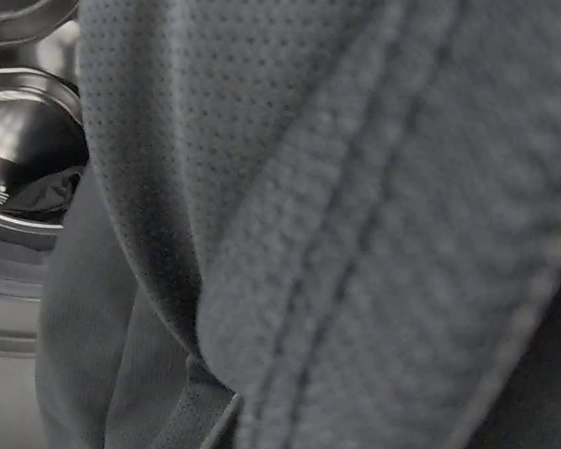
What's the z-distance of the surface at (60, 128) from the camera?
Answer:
437 millimeters
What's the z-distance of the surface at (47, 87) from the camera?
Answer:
396 millimeters
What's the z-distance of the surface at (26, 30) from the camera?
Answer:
342 millimeters
